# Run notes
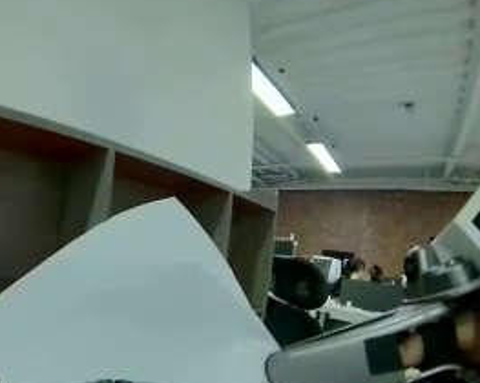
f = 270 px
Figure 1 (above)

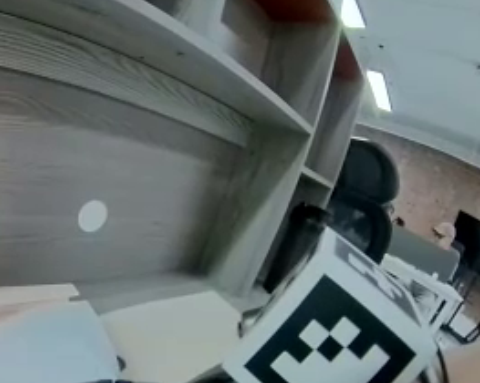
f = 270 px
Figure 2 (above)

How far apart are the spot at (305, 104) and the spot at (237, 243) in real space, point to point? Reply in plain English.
Around 28.7 cm, point to point.

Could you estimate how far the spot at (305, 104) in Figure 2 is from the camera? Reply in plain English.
I'd say 53.3 cm.

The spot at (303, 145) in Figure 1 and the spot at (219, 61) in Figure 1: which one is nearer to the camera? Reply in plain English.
Going with the spot at (219, 61) in Figure 1.

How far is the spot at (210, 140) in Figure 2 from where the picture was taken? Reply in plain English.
50.7 cm from the camera.

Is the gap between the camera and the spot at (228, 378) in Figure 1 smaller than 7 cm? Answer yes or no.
No

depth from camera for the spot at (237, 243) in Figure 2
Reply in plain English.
Maybe 56.9 cm.

